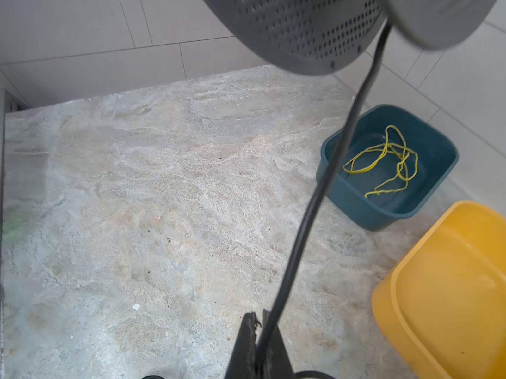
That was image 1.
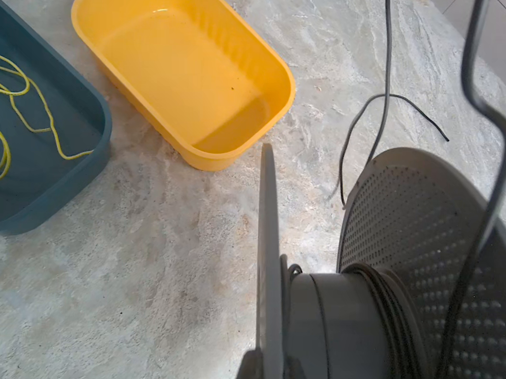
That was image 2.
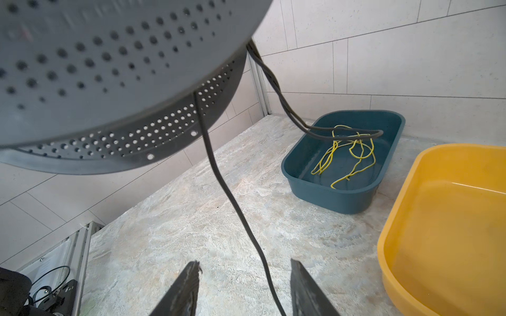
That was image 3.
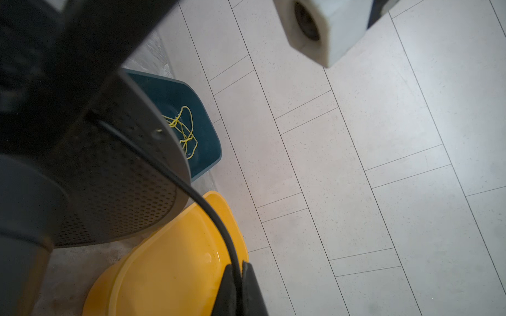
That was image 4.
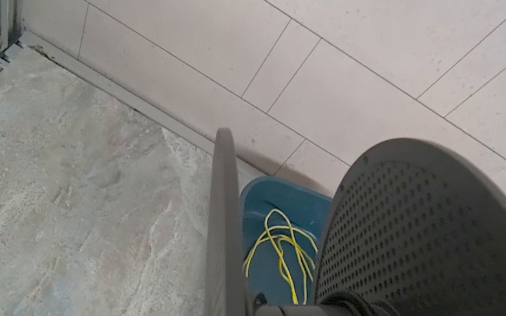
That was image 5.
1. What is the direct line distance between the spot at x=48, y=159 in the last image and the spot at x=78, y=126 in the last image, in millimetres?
55
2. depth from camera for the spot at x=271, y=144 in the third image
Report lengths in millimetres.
550
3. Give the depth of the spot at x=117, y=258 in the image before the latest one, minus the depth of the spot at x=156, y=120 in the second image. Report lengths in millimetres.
-135
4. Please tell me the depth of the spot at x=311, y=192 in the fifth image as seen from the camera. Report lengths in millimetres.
523
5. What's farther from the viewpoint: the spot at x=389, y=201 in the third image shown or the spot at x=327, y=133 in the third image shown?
spot at x=327, y=133 in the third image shown
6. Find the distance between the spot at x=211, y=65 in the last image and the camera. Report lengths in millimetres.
527
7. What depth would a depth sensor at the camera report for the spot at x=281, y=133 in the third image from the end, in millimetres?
579
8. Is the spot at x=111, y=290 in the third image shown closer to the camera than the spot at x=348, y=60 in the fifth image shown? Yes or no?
yes
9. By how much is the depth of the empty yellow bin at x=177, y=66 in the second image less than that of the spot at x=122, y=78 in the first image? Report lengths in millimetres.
101
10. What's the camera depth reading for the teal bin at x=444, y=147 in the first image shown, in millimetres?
381
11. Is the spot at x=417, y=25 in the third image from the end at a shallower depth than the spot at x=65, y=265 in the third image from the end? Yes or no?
yes
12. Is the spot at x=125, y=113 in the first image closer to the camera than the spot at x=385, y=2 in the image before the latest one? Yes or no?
no
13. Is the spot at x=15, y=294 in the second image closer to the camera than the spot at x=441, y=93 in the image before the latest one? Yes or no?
yes
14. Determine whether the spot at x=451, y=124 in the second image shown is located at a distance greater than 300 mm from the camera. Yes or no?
yes
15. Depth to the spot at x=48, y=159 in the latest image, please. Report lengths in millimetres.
460
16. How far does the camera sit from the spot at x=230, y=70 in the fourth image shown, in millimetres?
477
